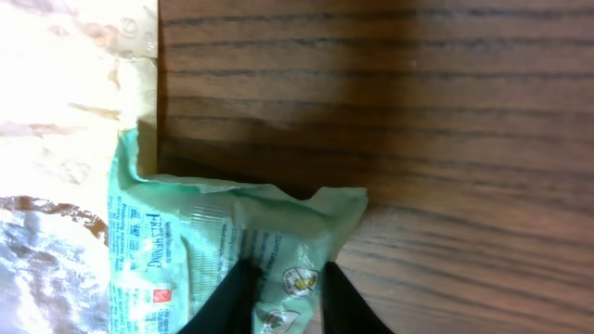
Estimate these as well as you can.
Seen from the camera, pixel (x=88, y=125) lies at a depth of 9.1 centimetres.
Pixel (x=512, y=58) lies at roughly 7.2 centimetres from the camera.
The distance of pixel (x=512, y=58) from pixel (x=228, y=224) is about 8.3 centimetres.
